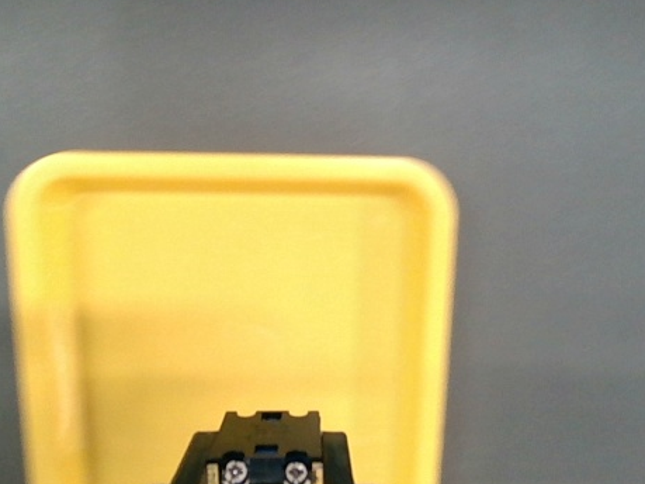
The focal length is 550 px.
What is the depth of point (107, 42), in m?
0.330
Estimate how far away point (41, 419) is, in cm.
34.1
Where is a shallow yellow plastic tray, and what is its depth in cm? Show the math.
Pixel: (191, 287)
Opposite edges: (16, 337), (448, 337)
Apparent size = 448 - 16 = 432 px
True size: about 26.7 cm
Depth = focal length * true size / apparent size = 550 * 26.7 / 432 = 34.0 cm
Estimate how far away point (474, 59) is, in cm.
34.2
